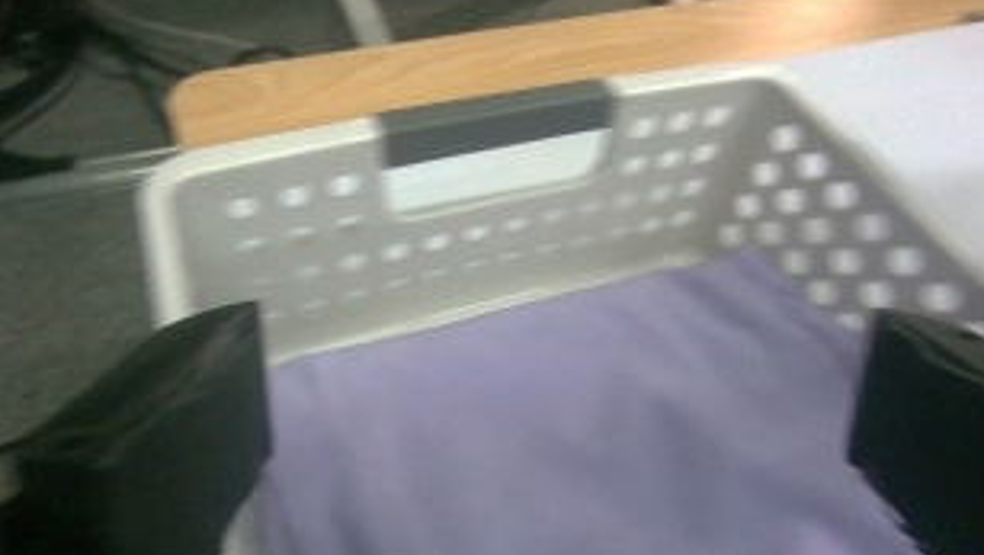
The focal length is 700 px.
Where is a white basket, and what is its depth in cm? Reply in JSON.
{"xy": [399, 222], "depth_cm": 22.3}
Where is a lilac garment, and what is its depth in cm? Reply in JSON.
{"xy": [578, 521], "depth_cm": 19.9}
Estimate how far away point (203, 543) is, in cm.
7.4
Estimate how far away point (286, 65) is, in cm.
38.3
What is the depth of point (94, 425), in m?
0.07
